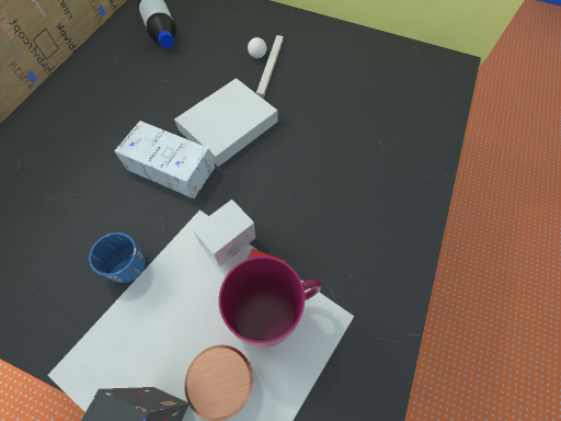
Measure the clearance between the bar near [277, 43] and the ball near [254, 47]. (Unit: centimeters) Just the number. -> 1.0
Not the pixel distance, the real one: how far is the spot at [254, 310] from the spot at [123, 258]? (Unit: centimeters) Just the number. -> 22.1
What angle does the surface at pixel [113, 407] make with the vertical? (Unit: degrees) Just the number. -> 90
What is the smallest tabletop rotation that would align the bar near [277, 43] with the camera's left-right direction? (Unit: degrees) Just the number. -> 77
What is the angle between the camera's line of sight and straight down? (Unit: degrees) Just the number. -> 27
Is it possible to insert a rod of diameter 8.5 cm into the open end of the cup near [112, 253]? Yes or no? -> No.
